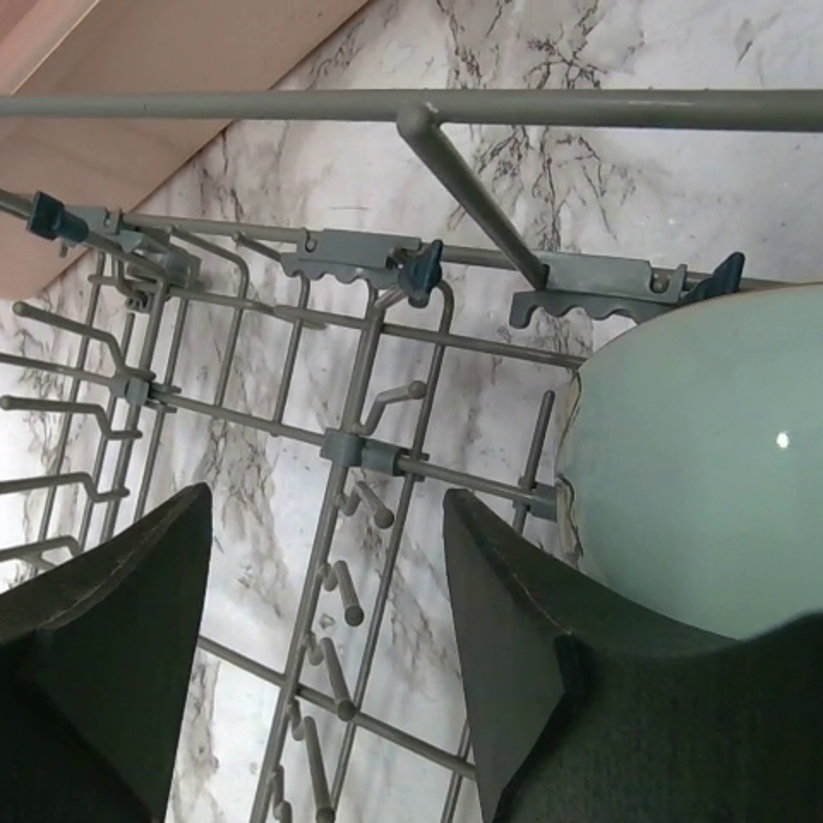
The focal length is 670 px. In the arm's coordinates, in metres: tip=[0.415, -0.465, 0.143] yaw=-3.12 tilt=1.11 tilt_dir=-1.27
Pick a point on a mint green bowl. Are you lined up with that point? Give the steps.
Mint green bowl: pixel (731, 450)
Going straight down, the gripper lands at: (496, 515)
Gap right in the image ≈ 0.079 m
Gap up in the image ≈ 0.006 m
Image right, in the arm's axes = (cos(yaw), sin(yaw)) = (cos(-3.12), sin(-3.12)) = (-1.000, -0.022)
Image up, in the arm's axes = (-sin(yaw), cos(yaw)) = (0.022, -1.000)
Move = gap right * image right + gap up * image up = 0.079 * (-1.000, -0.022) + 0.006 * (0.022, -1.000) = (-0.079, -0.008) m
New position = tip + move = (0.415, -0.465) + (-0.079, -0.008) = (0.336, -0.473) m
Length of the move = sqrt((-0.079)^2 + (-0.008)^2) = 0.079 m
Lined up (within 0.02 m)? 0.079 >= 0.02, so no
